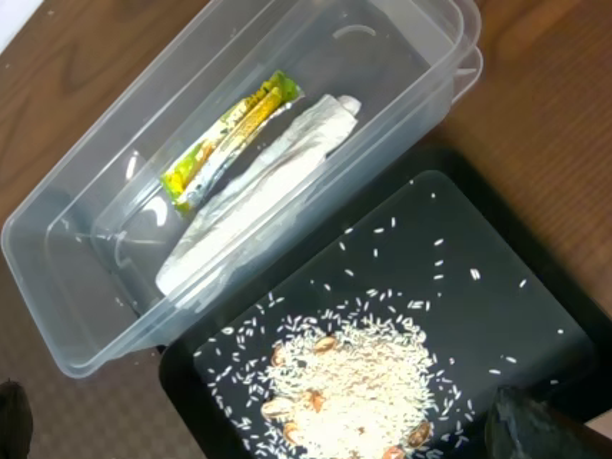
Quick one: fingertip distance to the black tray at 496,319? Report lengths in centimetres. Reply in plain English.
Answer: The distance separating the black tray at 496,319 from the fingertips is 26.9 cm.
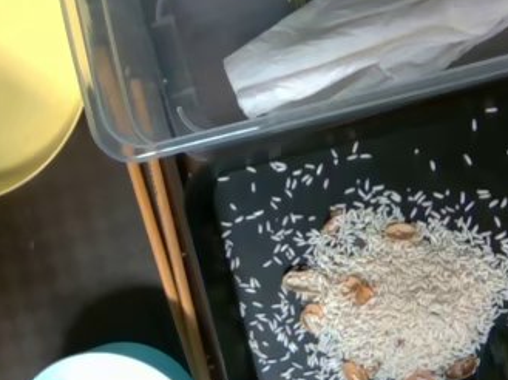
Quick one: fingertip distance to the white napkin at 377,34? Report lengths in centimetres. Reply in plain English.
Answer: The distance separating the white napkin at 377,34 from the fingertips is 22.2 cm.
